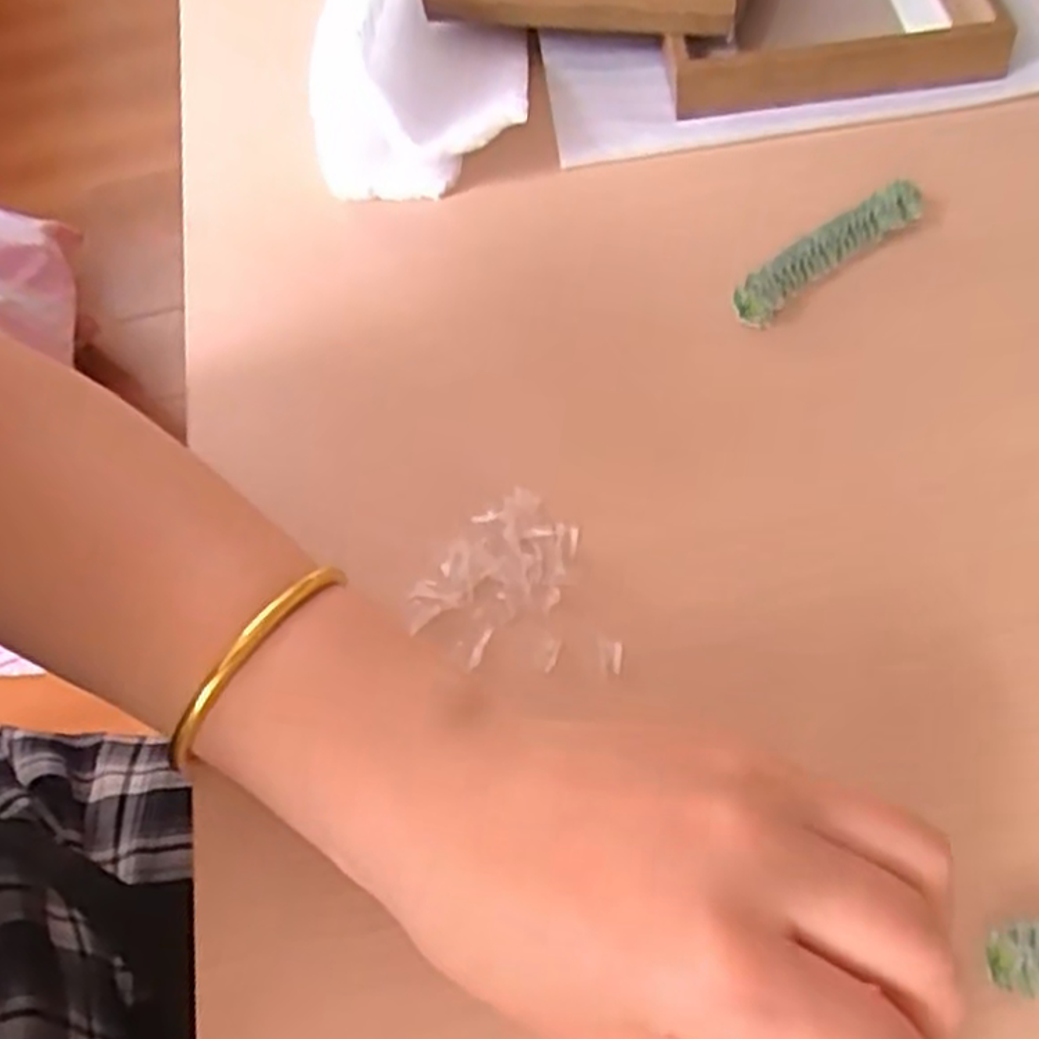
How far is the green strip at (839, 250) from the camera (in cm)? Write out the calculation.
Endpoints: (736, 313), (918, 187)
Real span ~ 8.3 cm
Span in pixels = sqrt((918 - 736)**2 + (313 - 187)**2) = 221 px
Focal length ~ 950 px
Distance = focal length * real span / span in pixels = 950 * 8.3 / 221 = 35.7 cm
